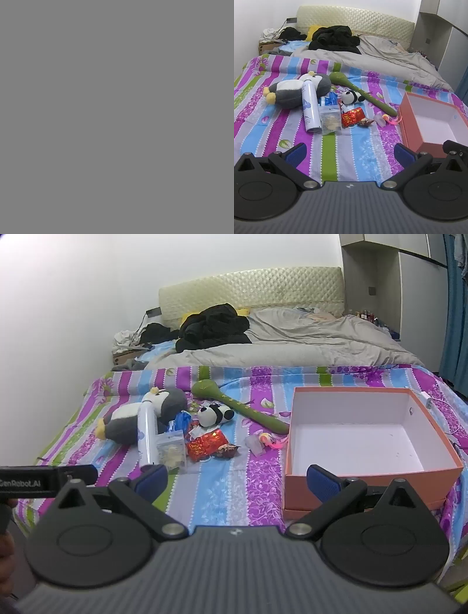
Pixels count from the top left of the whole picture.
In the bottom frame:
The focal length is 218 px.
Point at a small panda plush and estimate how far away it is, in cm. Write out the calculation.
Position in the image: (215, 415)
Edges: (197, 418), (233, 410)
Span in pixels = √((233 − 197)² + (418 − 410)²) = 37 px
Actual span ≈ 10.6 cm
Distance = focal length × actual span ÷ span in pixels = 218 × 10.6 ÷ 37 = 62.5 cm
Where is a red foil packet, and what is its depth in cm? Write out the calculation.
Position in the image: (204, 446)
Edges: (188, 454), (224, 435)
Span in pixels = √((224 − 188)² + (454 − 435)²) = 41 px
Actual span ≈ 10.5 cm
Distance = focal length × actual span ÷ span in pixels = 218 × 10.5 ÷ 41 = 55.8 cm
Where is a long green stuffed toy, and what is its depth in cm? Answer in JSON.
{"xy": [249, 409], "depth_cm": 65.4}
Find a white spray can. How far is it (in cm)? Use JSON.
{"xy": [147, 436], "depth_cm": 54.4}
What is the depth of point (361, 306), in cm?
173.5
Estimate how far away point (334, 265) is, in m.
1.60
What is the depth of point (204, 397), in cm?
79.5
